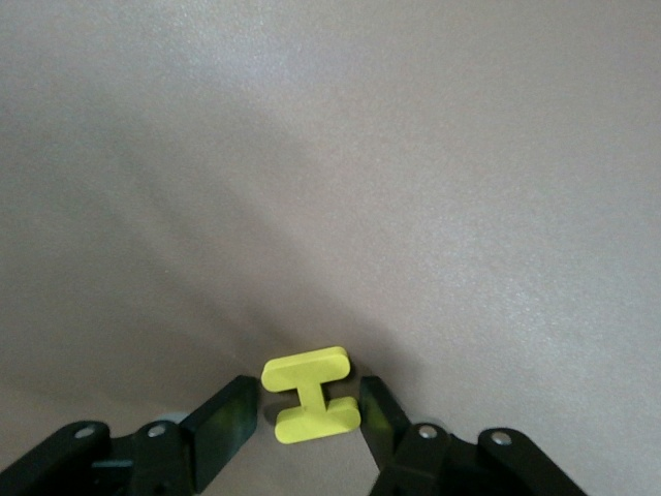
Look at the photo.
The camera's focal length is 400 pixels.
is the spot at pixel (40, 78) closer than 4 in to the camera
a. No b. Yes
a
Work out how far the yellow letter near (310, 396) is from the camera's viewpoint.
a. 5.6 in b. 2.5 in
a
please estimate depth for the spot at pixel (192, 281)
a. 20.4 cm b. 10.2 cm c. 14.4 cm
c
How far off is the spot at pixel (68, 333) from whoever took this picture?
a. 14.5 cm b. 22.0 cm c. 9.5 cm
a
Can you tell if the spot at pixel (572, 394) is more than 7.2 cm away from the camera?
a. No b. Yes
b
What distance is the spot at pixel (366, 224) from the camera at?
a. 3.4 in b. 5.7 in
b
